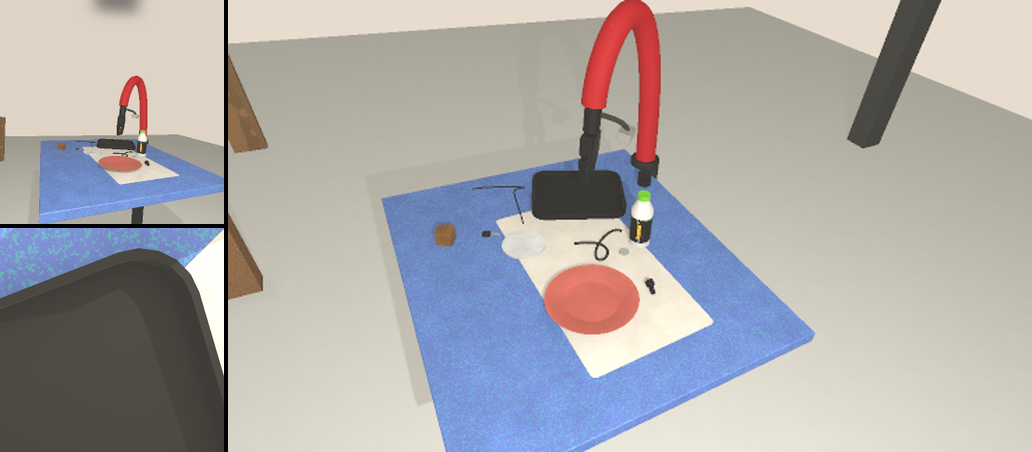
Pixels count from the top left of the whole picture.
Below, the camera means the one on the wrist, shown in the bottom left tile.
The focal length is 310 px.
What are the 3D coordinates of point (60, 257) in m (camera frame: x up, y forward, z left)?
(0.050, 0.191, 0.032)

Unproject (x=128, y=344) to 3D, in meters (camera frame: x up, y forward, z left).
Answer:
(-0.003, 0.201, -0.010)

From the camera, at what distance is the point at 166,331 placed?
0.665 feet

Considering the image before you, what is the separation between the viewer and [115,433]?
0.684ft

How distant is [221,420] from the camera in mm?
213

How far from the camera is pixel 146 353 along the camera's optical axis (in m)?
0.20

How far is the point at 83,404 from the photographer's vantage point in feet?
0.66

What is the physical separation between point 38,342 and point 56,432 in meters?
0.06

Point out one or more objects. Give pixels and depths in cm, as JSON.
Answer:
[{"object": "tray", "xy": [83, 405], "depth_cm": 20.3}]

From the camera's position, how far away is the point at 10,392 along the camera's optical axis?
195mm

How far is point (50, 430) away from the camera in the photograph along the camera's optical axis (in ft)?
0.66

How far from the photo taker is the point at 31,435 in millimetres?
201
